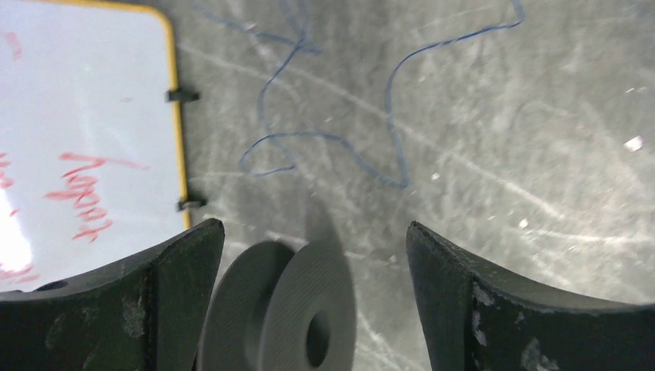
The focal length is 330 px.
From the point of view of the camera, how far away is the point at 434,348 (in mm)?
111

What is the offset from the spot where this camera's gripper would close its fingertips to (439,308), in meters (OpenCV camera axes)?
(0.042, 0.020, -0.045)

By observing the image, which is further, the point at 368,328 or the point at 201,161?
the point at 201,161

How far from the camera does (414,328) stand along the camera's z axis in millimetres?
409

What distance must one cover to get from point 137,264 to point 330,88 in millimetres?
307

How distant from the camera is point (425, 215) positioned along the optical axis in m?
0.362

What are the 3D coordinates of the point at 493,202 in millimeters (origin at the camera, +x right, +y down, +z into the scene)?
(165, 15, 330)

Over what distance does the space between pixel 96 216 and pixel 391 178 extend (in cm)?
37.5

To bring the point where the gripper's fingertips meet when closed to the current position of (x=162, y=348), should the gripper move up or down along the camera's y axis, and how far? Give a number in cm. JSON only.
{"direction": "down", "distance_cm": 3.0}

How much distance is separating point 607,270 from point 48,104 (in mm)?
596

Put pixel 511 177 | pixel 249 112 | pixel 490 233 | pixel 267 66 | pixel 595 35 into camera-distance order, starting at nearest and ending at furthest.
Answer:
1. pixel 595 35
2. pixel 511 177
3. pixel 490 233
4. pixel 267 66
5. pixel 249 112

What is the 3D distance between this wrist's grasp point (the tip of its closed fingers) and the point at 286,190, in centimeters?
28.2

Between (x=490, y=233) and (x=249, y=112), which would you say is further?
(x=249, y=112)

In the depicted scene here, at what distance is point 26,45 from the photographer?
0.340 meters

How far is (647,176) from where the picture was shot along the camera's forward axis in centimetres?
27.4

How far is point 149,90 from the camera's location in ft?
1.343

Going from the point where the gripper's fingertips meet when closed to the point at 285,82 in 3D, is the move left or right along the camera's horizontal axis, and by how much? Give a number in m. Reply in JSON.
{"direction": "left", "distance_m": 0.041}

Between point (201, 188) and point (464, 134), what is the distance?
36.3 cm

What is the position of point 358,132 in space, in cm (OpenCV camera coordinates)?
(3.5, -6.0, 36.6)

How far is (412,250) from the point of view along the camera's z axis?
5.41 inches

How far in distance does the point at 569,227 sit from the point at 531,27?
183 millimetres

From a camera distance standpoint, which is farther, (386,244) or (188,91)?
(188,91)

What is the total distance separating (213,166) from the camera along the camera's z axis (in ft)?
1.530

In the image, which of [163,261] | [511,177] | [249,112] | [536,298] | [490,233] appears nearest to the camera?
[536,298]

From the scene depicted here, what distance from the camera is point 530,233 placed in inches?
12.74

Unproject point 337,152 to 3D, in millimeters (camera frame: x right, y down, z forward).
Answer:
(12, -40, 384)

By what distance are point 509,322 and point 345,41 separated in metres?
0.330
